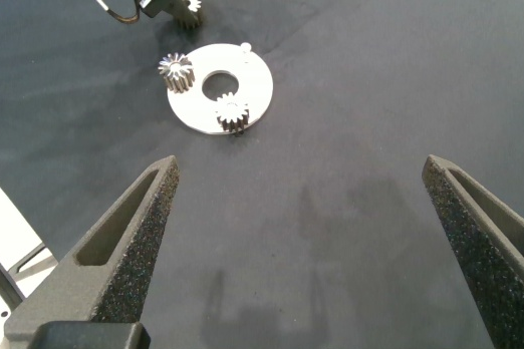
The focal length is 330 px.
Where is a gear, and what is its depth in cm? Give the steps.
Position in the image: (176, 65)
Edges: (167, 55), (187, 89)
Span in the image = √((187 − 167)² + (89 − 55)²) = 39 px
True span ≈ 4.8 cm
Distance = focal length × true span / span in the image = 330 × 4.8 / 39 = 40.6 cm
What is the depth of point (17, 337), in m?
0.064
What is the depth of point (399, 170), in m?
0.398
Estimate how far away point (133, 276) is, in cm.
8.2
